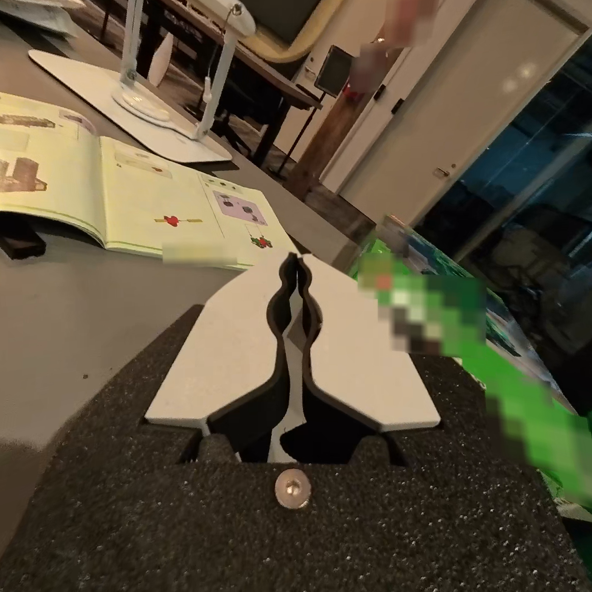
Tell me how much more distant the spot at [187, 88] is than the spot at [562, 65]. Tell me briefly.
Depth difference is 0.82 m.
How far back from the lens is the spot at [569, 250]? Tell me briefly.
Approximately 3.66 m.
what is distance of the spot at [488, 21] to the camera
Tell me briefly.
Maybe 2.66 m.
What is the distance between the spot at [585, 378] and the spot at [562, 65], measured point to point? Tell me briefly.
roughly 3.29 m
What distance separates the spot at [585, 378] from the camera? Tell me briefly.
I'd estimate 0.78 m.
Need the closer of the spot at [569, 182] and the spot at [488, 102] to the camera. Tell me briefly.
The spot at [488, 102] is nearer the lens.
